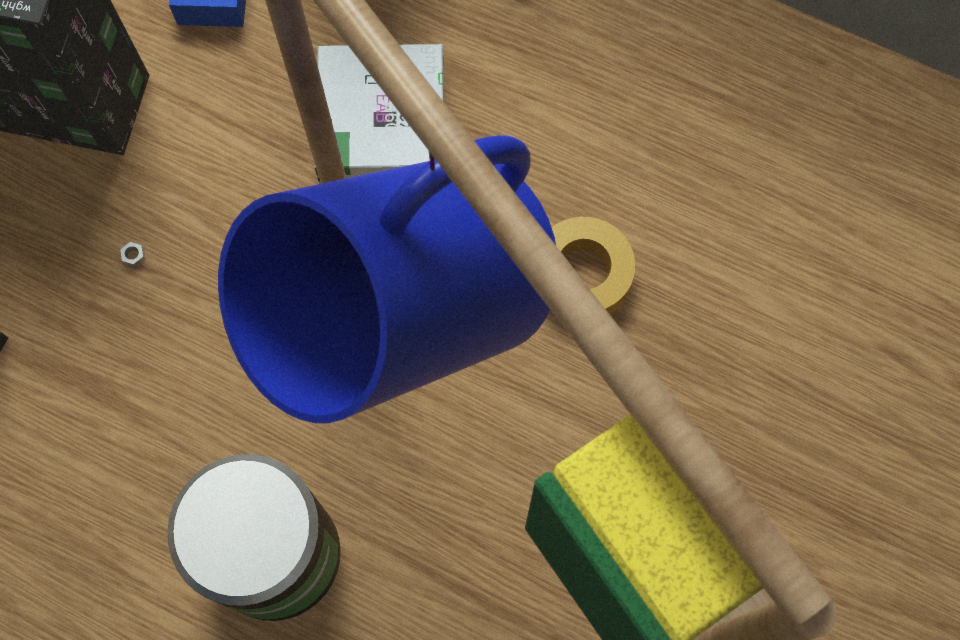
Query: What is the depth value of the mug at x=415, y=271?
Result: 43.6 centimeters
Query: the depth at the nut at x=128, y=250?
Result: 78.0 centimeters
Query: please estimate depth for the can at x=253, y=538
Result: 62.1 centimeters
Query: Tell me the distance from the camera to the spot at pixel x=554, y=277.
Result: 36.3 centimeters
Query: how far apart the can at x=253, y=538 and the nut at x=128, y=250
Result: 24.1 centimeters
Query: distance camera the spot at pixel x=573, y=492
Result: 36.2 centimeters
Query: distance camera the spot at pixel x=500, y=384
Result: 75.7 centimeters
